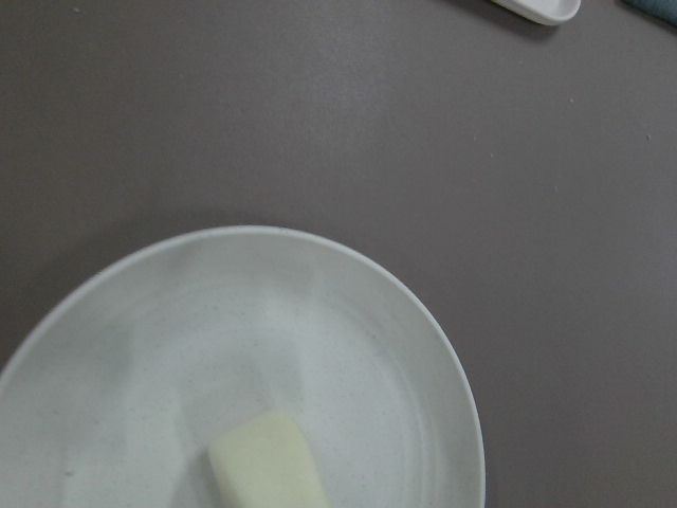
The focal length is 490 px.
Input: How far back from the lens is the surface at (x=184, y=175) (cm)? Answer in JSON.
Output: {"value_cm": 21.7}
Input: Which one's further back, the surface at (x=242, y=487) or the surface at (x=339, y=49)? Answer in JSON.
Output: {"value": "surface at (x=339, y=49)"}
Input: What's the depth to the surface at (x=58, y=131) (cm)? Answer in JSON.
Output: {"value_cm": 20.0}
